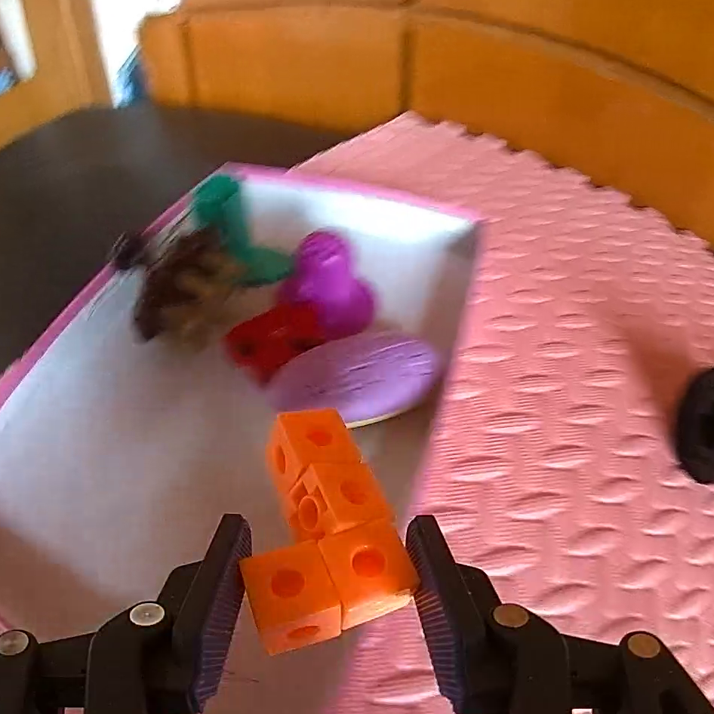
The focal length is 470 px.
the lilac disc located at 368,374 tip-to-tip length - 3 in
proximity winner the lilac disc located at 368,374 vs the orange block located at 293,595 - the orange block
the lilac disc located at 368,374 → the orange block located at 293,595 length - 4 in
